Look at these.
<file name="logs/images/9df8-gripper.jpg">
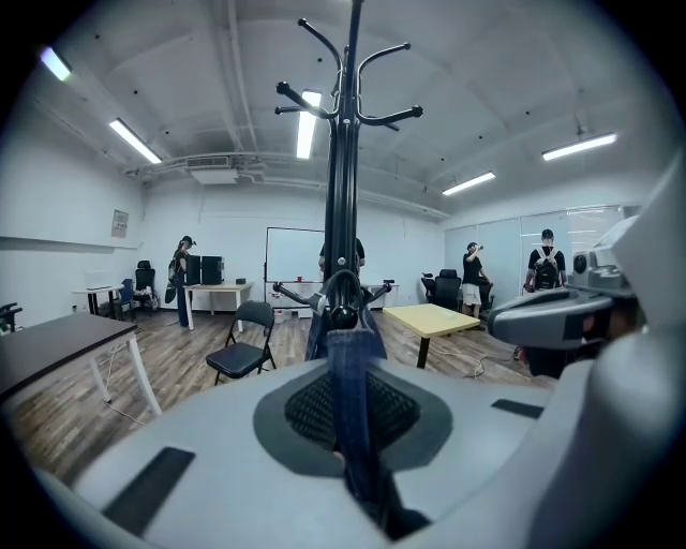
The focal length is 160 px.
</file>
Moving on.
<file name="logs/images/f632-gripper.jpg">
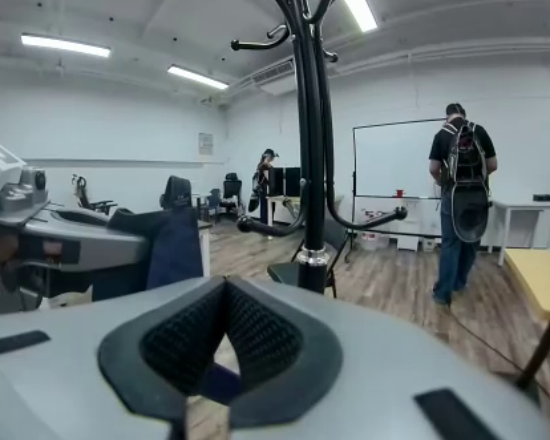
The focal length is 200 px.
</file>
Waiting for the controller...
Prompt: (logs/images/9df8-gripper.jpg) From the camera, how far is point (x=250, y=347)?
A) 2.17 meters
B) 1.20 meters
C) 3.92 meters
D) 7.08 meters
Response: B

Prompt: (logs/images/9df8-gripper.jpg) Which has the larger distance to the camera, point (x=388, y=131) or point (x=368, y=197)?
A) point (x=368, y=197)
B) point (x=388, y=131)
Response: A

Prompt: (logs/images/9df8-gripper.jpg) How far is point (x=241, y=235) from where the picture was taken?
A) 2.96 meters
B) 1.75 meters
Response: A

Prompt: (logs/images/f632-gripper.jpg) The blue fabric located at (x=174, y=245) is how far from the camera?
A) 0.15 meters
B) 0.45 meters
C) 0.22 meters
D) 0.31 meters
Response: A

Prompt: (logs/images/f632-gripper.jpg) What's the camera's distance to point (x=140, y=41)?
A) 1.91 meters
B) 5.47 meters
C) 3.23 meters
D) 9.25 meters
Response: A

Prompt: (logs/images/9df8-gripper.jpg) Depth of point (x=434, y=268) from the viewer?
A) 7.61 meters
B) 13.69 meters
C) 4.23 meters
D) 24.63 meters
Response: C

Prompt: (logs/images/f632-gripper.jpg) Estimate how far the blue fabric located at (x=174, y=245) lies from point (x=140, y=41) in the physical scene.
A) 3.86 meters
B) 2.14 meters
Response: A

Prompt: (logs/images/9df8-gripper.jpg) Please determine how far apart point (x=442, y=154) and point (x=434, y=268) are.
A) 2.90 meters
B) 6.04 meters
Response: A

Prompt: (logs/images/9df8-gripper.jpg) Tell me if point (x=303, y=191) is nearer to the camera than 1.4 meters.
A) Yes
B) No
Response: B

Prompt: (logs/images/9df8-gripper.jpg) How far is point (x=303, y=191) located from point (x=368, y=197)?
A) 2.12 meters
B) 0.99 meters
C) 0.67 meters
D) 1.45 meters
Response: D

